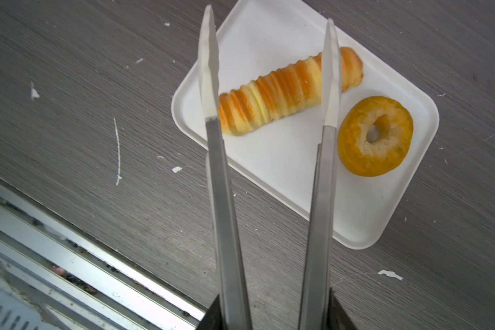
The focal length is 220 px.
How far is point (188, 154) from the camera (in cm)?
27.5
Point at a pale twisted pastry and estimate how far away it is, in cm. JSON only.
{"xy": [275, 96], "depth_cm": 25.3}
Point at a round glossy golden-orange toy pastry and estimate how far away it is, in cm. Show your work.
Pixel: (368, 158)
Endpoints: (365, 176), (384, 97)
Size in pixels = √((384 − 365)² + (176 − 97)²) = 81 px
True size ≈ 9.4 cm
Depth = focal length × true size / size in pixels = 220 × 9.4 / 81 = 25.5 cm
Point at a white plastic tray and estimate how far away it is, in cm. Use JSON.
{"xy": [271, 30], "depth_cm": 28.9}
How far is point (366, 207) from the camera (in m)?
0.288
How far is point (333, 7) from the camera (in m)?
0.301
